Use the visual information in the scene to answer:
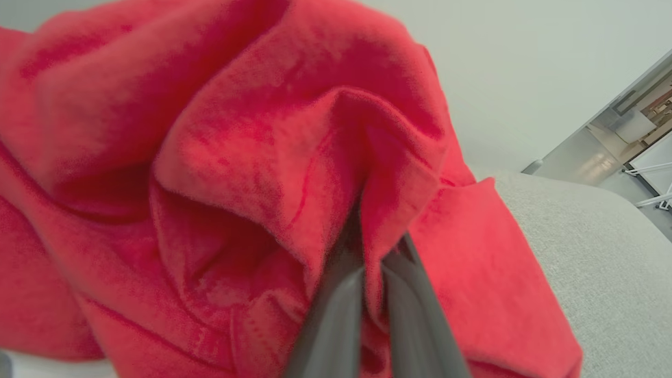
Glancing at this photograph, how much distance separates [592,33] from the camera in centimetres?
65.9

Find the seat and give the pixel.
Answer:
[636, 307]

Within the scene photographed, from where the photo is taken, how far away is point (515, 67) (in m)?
0.68

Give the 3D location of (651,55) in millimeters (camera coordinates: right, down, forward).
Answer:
(742, -318, 754)

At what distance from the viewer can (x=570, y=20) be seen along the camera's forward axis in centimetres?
62.1

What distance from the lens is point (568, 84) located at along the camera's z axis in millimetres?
761

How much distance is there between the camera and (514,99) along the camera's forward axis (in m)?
0.75

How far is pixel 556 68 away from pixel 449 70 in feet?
0.89

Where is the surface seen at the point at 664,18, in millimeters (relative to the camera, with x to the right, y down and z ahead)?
(701, -368, 677)

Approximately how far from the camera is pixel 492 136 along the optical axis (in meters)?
0.83

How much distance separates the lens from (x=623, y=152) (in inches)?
110.03

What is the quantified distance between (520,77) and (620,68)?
11.65 inches

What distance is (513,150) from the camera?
2.956 feet
